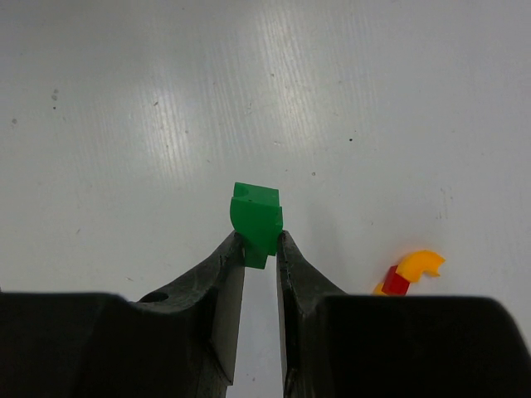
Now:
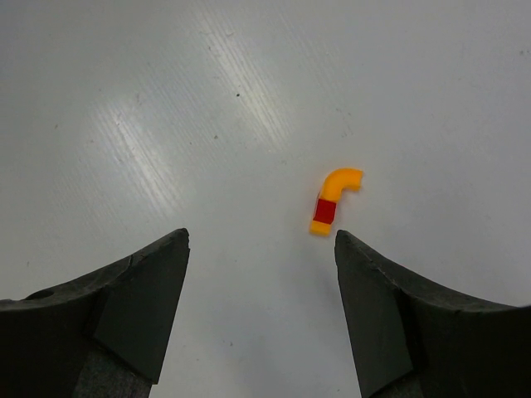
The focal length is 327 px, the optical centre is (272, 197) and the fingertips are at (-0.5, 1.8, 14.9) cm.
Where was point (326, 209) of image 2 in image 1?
[398, 286]
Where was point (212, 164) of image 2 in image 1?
[300, 199]
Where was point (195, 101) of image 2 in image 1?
[304, 129]
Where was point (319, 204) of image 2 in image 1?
[392, 277]
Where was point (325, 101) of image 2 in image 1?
[433, 177]
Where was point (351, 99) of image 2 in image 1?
[459, 184]
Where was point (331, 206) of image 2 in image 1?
[404, 285]
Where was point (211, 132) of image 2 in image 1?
[309, 167]
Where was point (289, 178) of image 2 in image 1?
[370, 240]
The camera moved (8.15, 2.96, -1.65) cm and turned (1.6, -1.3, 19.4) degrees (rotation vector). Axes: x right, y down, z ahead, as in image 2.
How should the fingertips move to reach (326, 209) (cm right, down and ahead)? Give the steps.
Same point in image 1: (398, 286)
Lens distortion: small
Corrected for the turn = (398, 286) rotated by (-1.6, 1.3, -19.4) degrees = (432, 248)
Shift in x = 432 - 326 = 106 px
Pixels from centre = 432 - 272 = 160 px
Depth = (focal length · move right - pixels from centre · move ahead) / shift = (327 · 8.15 - 160 · (-1.65)) / 106 = (2665.05 - (-264)) / 106 = 2929.05 / 106 = 27.6 cm
Right of the camera = (x - centre x) · depth / focal length = (326 - 272) · 27.6 / 327 = 4.6 cm
Down from the camera = (y - centre y) · depth / focal length = (209 - 197) · 27.6 / 327 = 1.0 cm
Offset = (right, down, depth) - fingertips = (4.6, 1.0, 27.6) - (-0.5, 1.8, 14.9) = (5.1, -0.8, 12.7) cm
Is that point where the fingertips would close? no
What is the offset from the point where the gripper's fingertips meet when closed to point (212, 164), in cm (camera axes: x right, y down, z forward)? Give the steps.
Same point in image 1: (300, 199)
Lens distortion: small
Corrected for the turn = (300, 199) rotated by (-1.6, 1.3, -19.4) degrees = (308, 197)
Shift in x = 308 - 212 = 96 px
Pixels from centre = 308 - 272 = 36 px
Depth = (focal length · move right - pixels from centre · move ahead) / shift = (327 · 8.15 - 36 · (-1.65)) / 96 = (2665.05 - (-59.4)) / 96 = 2724.45 / 96 = 28.4 cm
Right of the camera = (x - centre x) · depth / focal length = (212 - 272) · 28.4 / 327 = -5.2 cm
Down from the camera = (y - centre y) · depth / focal length = (164 - 197) · 28.4 / 327 = -2.9 cm
Offset = (right, down, depth) - fingertips = (-5.2, -2.9, 28.4) - (-0.5, 1.8, 14.9) = (-4.7, -4.7, 13.5) cm
Is that point where the fingertips would close? no
